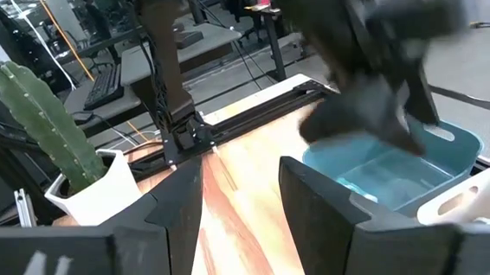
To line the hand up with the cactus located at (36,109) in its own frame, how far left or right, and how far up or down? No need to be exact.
Left by 29 cm; down by 8 cm
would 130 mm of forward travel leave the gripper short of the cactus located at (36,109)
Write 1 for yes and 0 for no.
1
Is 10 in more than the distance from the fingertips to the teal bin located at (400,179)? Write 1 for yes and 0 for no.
0
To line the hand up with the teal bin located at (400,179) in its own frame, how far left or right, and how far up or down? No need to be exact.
Right by 27 cm; down by 18 cm
